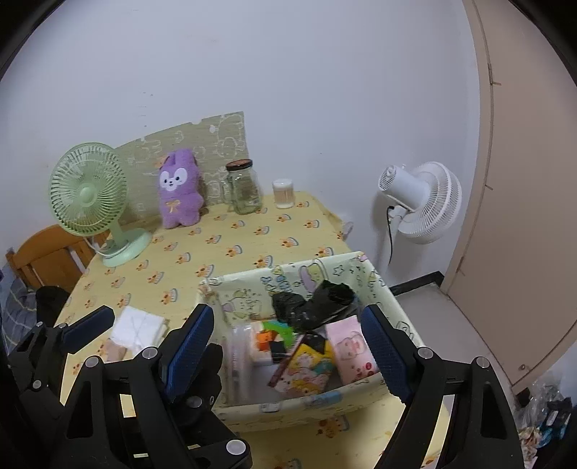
Straight-line distance, the purple plush rabbit seen at (179, 189) to the yellow tablecloth seen at (231, 249)?
9.6 in
Straight-line distance, the pink pack seen at (352, 348) to the point at (117, 158)?
21.7 in
Straight-line distance, the cream box seen at (252, 292) to the point at (313, 437)?
7.1 in
